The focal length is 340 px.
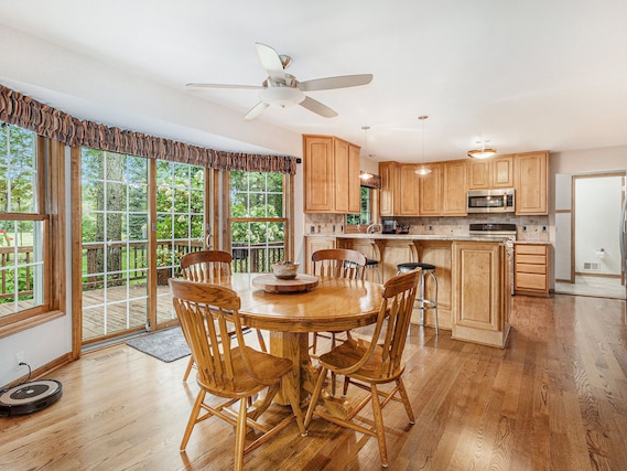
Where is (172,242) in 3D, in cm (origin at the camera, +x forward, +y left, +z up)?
(382, 161, -7)

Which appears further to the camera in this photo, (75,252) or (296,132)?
(296,132)

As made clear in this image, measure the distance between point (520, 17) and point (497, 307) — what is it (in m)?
2.39

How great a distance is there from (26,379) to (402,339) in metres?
2.69

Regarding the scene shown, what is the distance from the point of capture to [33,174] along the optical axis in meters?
2.70

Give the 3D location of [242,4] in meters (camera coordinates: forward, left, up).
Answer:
(1.95, 0.41, 1.33)

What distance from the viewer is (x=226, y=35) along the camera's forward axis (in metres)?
2.27

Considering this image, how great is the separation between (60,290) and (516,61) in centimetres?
410

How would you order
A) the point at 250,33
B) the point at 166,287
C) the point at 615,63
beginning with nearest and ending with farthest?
the point at 250,33 < the point at 615,63 < the point at 166,287

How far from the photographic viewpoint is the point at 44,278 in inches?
109

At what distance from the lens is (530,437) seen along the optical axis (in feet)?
6.25

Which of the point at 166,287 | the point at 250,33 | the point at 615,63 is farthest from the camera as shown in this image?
the point at 166,287

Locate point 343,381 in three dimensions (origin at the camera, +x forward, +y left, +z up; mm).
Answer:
(2539, -219, -1086)

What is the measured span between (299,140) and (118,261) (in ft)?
8.77

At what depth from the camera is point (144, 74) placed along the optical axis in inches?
111

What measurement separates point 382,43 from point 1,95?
2.57 metres

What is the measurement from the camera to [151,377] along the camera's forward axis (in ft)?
8.45

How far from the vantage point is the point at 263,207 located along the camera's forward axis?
4518 mm

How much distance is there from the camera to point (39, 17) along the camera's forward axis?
2030 mm

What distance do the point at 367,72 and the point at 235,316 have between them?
2.30 m

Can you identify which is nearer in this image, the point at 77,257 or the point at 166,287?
the point at 77,257

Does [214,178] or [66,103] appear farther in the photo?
[214,178]

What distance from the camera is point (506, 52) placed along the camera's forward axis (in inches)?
98.1
